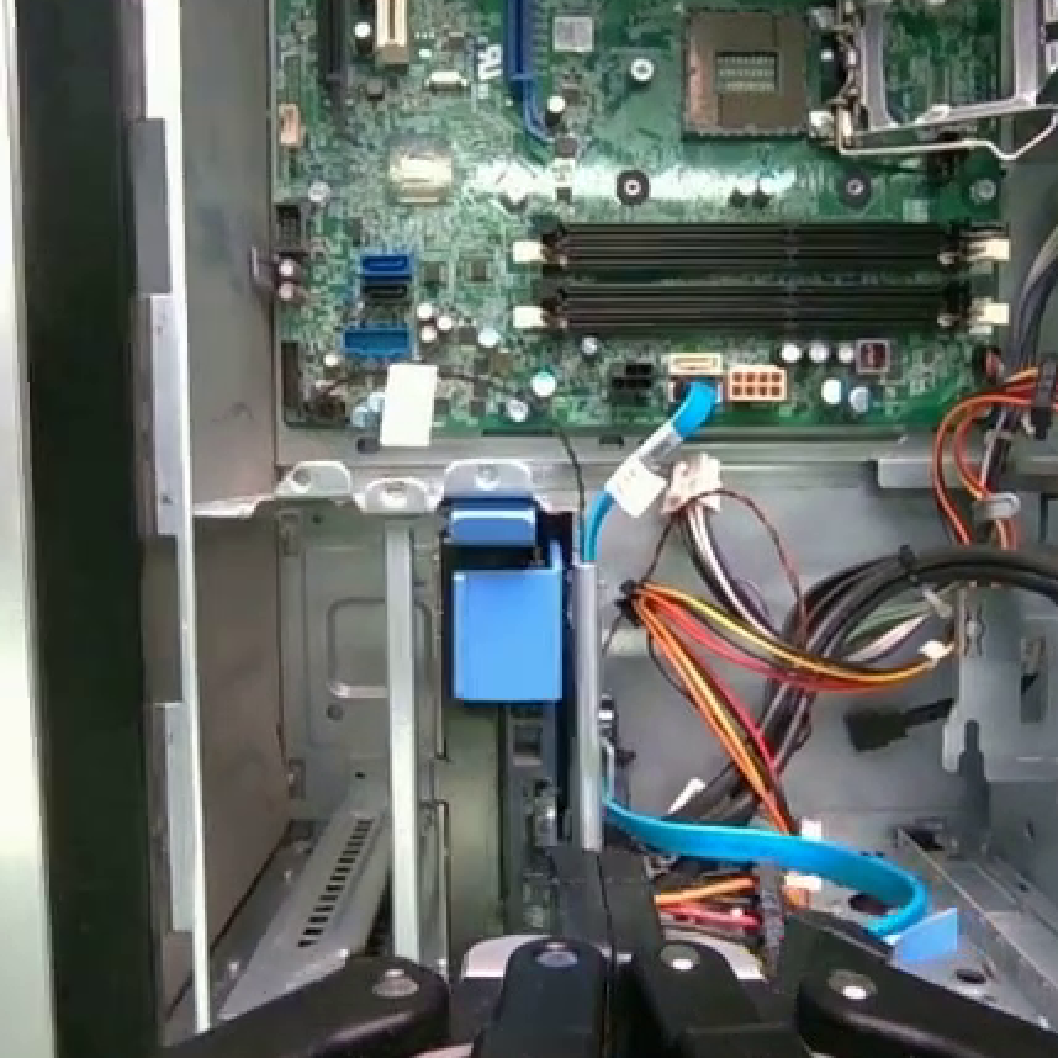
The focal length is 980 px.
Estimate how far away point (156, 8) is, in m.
0.177
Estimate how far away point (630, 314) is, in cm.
32.3
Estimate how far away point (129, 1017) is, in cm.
18.1
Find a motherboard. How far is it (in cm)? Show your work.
Location: (578, 181)
Edge pixels: (274, 173), (1000, 173)
Size in the image = 1000 - 274 = 726 px
Actual size ≈ 24.4 cm
Distance from the camera = focal length * actual size / size in the image = 980 * 24.4 / 726 = 32.9 cm
